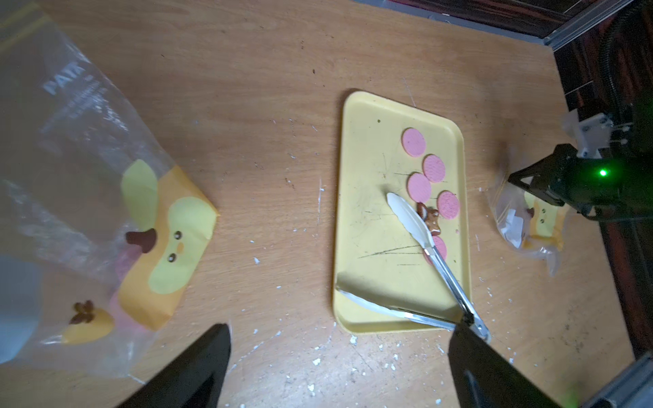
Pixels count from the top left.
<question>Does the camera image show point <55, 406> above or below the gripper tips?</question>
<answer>Point <55, 406> appears below the gripper tips in the camera image.</answer>
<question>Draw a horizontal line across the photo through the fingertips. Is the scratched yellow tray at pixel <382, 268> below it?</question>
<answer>No.</answer>
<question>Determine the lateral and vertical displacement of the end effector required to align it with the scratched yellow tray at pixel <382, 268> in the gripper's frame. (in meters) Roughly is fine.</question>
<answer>Shift 0.07 m to the right and 0.13 m down.</answer>
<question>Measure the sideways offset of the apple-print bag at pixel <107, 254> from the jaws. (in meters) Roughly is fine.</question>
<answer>Something like 0.16 m to the left.</answer>
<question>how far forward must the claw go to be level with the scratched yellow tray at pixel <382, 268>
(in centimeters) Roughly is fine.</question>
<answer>Approximately 18 cm.</answer>
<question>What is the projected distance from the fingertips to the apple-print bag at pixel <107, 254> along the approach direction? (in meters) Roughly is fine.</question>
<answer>0.07 m.</answer>
